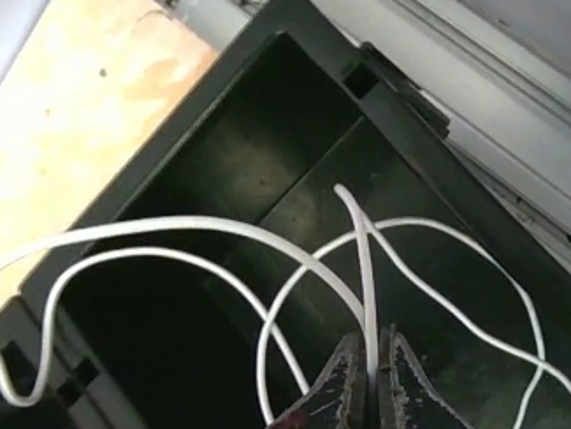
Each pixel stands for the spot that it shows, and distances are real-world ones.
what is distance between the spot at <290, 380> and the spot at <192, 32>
14.3 cm
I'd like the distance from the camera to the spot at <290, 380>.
25.4 cm
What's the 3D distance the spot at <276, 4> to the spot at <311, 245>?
10.0 cm
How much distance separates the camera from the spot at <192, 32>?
28.9 cm
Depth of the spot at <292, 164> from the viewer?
24.6 cm
